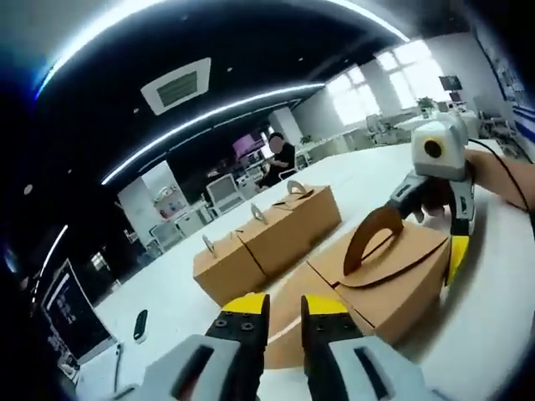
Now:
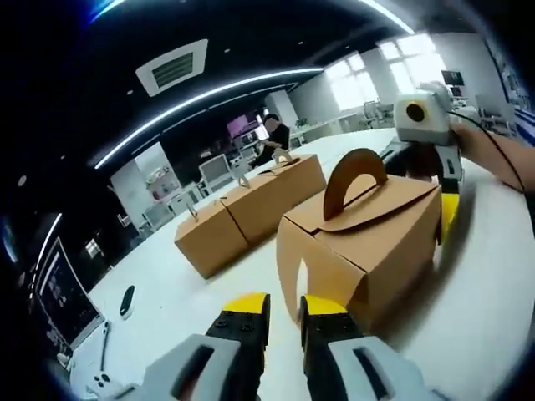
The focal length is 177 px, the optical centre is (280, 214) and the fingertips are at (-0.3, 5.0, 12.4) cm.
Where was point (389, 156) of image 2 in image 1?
[405, 192]
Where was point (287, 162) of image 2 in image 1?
[301, 194]
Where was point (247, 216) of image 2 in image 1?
[265, 251]
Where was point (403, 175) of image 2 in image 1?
[418, 210]
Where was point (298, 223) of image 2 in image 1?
[321, 273]
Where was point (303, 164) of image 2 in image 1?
[317, 197]
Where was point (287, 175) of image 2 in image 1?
[301, 207]
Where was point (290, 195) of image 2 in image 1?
[305, 227]
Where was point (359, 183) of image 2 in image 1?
[377, 237]
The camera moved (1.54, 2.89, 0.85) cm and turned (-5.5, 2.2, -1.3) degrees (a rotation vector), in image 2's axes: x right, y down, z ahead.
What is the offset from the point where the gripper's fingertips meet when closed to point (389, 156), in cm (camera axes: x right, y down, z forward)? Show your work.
Same point in image 1: (405, 192)
Lens distortion: too large to triangulate
Depth ≈ 18.2 cm
Right of the camera ≈ 13.5 cm
Down from the camera ≈ -7.2 cm
From the fingertips = (right, down, depth) - fingertips = (13.5, -7.2, 18.2) - (-0.3, 5.0, 12.4) = (13.8, -12.2, 5.8) cm
Between the fingers? no
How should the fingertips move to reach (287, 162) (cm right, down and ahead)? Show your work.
Same point in image 1: (301, 194)
Lens distortion: too large to triangulate
Depth ≈ 32.5 cm
Right of the camera ≈ 1.2 cm
Down from the camera ≈ -9.8 cm
From the fingertips = (right, down, depth) - fingertips = (1.2, -9.8, 32.5) - (-0.3, 5.0, 12.4) = (1.5, -14.8, 20.1) cm
Between the fingers? no
